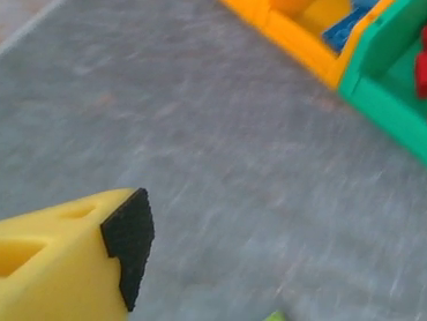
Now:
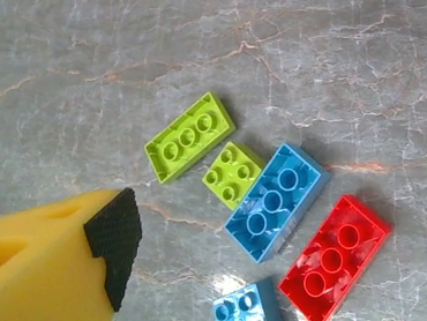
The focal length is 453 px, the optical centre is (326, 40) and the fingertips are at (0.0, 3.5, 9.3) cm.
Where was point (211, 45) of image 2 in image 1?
[252, 273]
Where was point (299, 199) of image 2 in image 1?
out of view
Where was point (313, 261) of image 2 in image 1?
out of view
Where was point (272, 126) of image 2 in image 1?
out of view
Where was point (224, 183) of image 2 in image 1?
out of view
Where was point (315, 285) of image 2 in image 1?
out of view
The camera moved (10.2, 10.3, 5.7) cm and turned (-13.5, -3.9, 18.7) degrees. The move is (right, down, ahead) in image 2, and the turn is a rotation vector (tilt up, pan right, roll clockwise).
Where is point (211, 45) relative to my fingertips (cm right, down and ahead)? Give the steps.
In image 1: (252, 273)
Lens distortion: small
Without the rotation = (252, 273) rotated by (13.5, 3.9, -18.7) degrees = (343, 157)
Parallax in x = 343 - 211 = 132 px
Pixels from centre = 343 - 326 = 17 px
Depth = (focal length * move right - pixels from centre * move ahead) / parallax = (453 * 10.2 - 17 * 5.7) / 132 = (4620.6 - 96.9) / 132 = 4523.7 / 132 = 34.3 cm
Right of the camera = (x - centre x) * depth / focal length = (211 - 326) * 34.3 / 453 = -8.7 cm
Down from the camera = (y - centre y) * depth / focal length = (45 - 40) * 34.3 / 453 = 0.4 cm
From the fingertips = (right, down, depth) - fingertips = (-8.7, 0.4, 34.3) - (0.0, 3.5, 9.3) = (-8.7, -3.1, 25.0) cm
Between the fingers? no
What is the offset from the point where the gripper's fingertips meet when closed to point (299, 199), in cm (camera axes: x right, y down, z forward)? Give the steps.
In image 1: out of view, so can't triangulate
Estimated depth ≈ 27.3 cm
Right of the camera = (x - centre x) * depth / focal length = (299 - 326) * 27.3 / 453 = -1.6 cm
Down from the camera = (y - centre y) * depth / focal length = (199 - 40) * 27.3 / 453 = 9.6 cm
From the fingertips = (right, down, depth) - fingertips = (-1.6, 9.6, 27.3) - (0.0, 3.5, 9.3) = (-1.6, 6.1, 18.0) cm
Between the fingers? no
